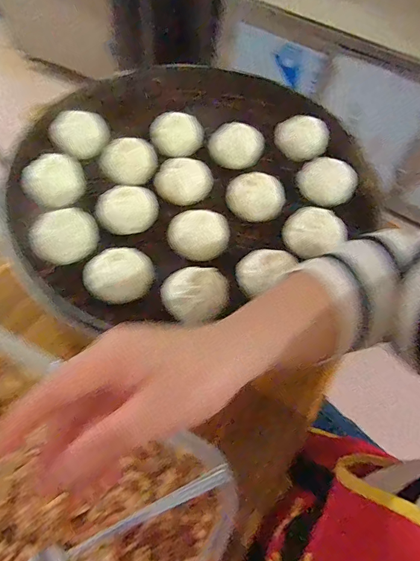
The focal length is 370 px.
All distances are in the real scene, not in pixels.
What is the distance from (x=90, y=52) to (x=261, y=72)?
1157 mm

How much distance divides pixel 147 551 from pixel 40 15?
2607 millimetres

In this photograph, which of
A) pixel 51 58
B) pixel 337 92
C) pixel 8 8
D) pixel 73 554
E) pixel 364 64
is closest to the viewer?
pixel 73 554

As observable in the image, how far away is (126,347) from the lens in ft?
0.681

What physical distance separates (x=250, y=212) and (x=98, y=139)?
0.782ft

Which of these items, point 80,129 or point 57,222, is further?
point 80,129

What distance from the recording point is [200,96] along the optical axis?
0.670 meters

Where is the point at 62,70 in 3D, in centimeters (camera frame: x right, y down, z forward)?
(-93.2, -132.6, 231.5)

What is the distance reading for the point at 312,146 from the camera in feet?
1.848

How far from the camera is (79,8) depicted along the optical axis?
6.530 ft

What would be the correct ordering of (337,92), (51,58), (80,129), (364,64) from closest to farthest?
(80,129)
(364,64)
(337,92)
(51,58)

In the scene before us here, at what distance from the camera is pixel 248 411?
44.6cm

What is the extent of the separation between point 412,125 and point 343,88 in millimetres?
319

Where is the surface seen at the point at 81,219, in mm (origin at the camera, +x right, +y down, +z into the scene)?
(-154, -74, 442)

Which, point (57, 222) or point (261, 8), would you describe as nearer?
point (57, 222)

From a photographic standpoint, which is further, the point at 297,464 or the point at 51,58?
the point at 51,58

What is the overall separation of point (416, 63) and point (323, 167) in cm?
116.3

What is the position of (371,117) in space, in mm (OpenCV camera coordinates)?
(685, -692, 1584)

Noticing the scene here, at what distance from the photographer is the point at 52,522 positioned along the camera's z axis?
12.12 inches

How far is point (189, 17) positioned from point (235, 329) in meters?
1.961

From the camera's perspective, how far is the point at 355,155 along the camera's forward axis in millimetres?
569

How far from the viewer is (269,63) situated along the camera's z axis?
5.310 ft

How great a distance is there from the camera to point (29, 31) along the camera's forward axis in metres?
2.132
